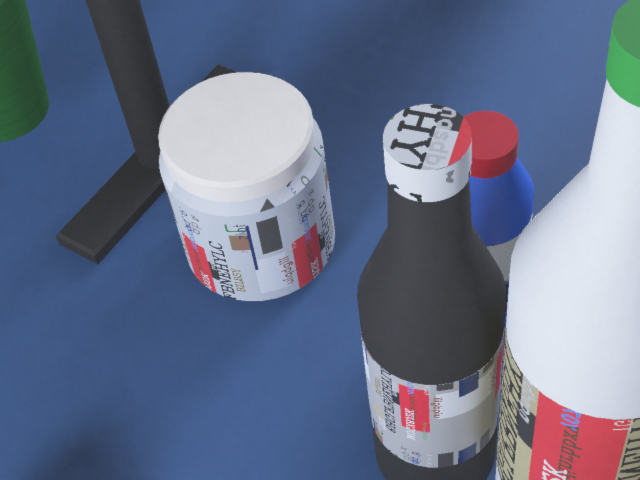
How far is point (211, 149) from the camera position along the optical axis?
1.865 ft

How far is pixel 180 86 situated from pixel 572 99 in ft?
0.82

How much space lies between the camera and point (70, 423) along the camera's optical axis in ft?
1.96

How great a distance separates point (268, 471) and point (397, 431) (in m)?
0.10

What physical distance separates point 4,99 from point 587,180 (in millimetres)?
395

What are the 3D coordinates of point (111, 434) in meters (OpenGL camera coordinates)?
(-0.108, -0.101, -0.592)

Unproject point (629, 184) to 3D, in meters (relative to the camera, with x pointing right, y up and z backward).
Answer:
(0.092, 0.017, -0.340)

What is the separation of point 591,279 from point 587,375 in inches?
1.56

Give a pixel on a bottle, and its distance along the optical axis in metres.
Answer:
(432, 309), 0.431 metres

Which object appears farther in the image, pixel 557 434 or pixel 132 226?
pixel 132 226

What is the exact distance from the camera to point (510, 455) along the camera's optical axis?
480 millimetres

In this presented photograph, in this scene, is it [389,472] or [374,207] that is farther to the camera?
[374,207]

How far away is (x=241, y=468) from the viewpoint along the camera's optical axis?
1.882ft

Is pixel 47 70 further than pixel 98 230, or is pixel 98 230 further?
pixel 47 70

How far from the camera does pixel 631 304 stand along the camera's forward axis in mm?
366

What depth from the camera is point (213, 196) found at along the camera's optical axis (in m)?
0.56

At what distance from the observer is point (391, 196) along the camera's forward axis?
40.4 cm

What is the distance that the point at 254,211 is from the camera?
567 millimetres
